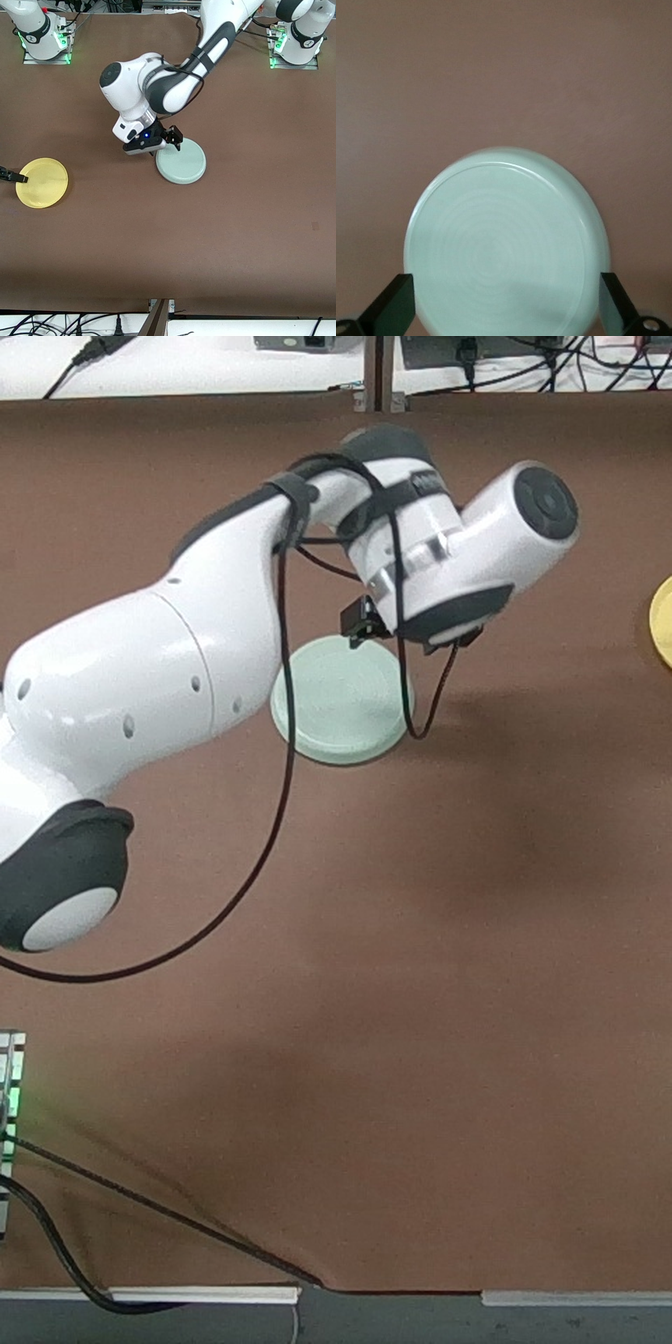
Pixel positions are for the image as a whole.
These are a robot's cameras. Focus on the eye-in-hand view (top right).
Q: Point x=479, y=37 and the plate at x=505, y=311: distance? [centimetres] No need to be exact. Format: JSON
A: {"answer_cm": 25}
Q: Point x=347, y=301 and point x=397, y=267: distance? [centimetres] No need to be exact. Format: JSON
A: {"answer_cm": 8}
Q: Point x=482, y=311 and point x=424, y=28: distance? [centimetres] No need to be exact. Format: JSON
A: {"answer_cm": 29}
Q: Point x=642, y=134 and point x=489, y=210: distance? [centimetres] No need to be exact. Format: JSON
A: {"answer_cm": 14}
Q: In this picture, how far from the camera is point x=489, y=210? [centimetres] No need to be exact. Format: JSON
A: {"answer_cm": 27}
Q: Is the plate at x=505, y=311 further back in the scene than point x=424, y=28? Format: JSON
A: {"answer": false}
